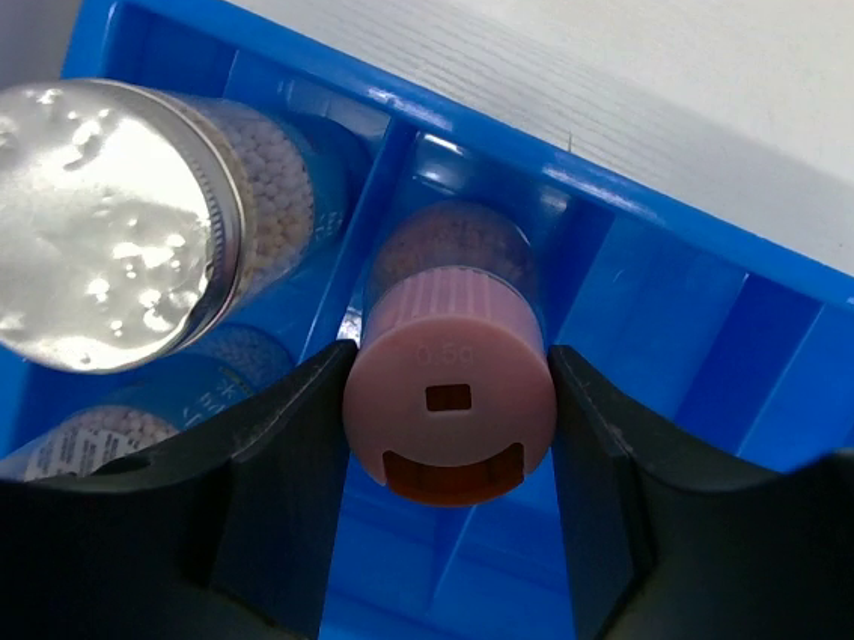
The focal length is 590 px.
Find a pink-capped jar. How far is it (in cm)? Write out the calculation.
Pixel: (449, 395)
Edge pixels: (353, 368), (543, 340)
Size in the image = sqrt((543 - 353)^2 + (368 - 340)^2) = 192 px
Real size ≈ 4.0 cm
Depth = focal length * real size / size in the image = 590 * 4.0 / 192 = 12.3 cm
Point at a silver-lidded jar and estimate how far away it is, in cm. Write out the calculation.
Pixel: (139, 229)
Edge pixels: (173, 97), (173, 350)
Size in the image = 350 - 97 = 253 px
Real size ≈ 5.1 cm
Depth = focal length * real size / size in the image = 590 * 5.1 / 253 = 11.9 cm
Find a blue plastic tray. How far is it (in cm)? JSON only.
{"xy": [785, 360], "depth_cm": 21.6}
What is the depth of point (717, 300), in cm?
26.5
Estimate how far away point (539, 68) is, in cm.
24.9
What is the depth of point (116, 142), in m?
0.107
